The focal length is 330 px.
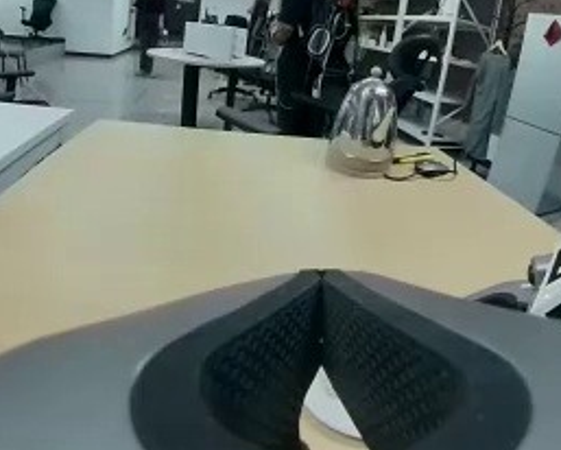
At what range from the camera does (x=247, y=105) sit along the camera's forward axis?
3870mm

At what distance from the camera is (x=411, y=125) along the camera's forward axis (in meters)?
3.43

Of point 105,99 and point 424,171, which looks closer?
point 424,171

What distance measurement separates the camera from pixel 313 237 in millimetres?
505

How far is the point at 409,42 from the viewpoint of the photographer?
81.7cm

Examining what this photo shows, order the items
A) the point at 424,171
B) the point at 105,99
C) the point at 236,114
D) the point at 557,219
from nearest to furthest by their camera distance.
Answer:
the point at 424,171, the point at 236,114, the point at 557,219, the point at 105,99

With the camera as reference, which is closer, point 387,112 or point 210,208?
point 210,208

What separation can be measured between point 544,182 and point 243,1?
469.6 centimetres

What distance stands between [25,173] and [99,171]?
165 mm

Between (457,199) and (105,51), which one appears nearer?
(457,199)

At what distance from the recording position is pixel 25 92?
3.26 m

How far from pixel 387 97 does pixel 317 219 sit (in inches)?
12.99

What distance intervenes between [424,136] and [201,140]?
298.5 cm

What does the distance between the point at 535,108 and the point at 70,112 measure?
2.72 metres

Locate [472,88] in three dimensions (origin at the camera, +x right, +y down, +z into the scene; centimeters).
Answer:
(179.1, -117.6, 255.8)

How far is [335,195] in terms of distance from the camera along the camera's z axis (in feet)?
2.05

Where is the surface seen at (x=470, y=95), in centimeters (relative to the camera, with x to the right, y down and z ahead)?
(178.5, -112.7, 260.6)

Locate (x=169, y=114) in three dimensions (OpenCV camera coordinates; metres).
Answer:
(-1.227, -1.133, 3.360)

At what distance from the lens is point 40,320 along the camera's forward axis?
310mm

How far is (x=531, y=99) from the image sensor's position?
190.5cm

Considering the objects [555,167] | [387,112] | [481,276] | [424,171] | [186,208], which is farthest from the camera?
[555,167]

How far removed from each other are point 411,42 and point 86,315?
0.98 meters

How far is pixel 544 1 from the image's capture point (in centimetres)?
193.6
